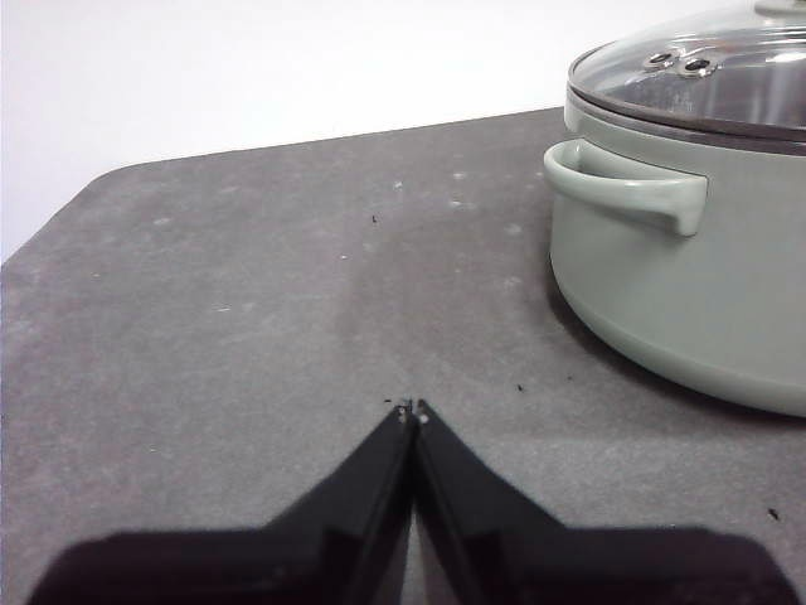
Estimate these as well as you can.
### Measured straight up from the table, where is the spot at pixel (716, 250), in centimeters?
Roughly 9.0 centimetres

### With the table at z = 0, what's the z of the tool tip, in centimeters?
Roughly 11.4 centimetres

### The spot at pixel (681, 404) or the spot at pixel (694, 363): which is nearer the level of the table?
The spot at pixel (681, 404)

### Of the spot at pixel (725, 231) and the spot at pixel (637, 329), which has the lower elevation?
The spot at pixel (637, 329)

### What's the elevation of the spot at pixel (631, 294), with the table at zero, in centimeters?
Roughly 5.5 centimetres

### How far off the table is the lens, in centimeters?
Roughly 20.7 centimetres

